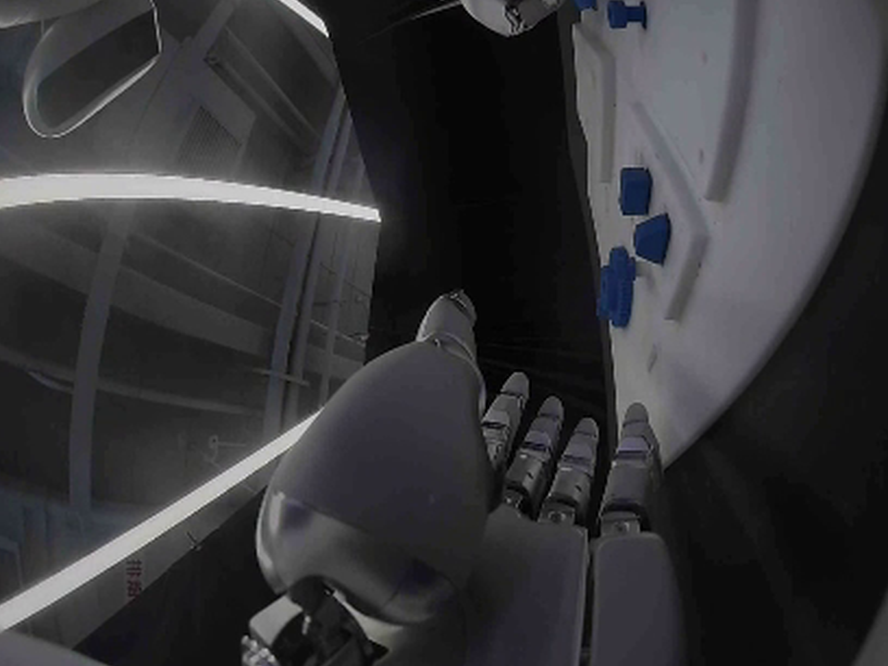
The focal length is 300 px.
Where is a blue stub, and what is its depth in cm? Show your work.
Position in the image: (654, 233)
Edge pixels: (646, 258), (657, 216)
Apparent size = sqrt((657 - 646)**2 + (258 - 216)**2) = 43 px
Actual size ~ 1.7 cm
Distance = focal length * actual size / apparent size = 300 * 1.7 / 43 = 11.9 cm
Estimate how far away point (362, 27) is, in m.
1.19
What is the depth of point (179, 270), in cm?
175.9
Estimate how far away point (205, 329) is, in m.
1.80
